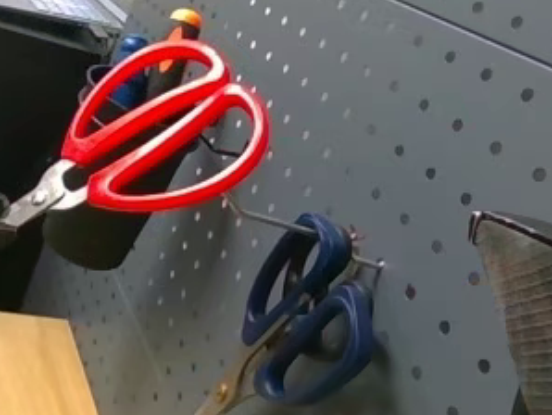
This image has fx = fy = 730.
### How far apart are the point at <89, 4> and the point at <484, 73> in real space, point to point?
Approximately 77.4 centimetres.

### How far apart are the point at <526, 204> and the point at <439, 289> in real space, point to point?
Approximately 5.1 centimetres.

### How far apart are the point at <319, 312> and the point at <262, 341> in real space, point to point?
Approximately 4.7 centimetres.

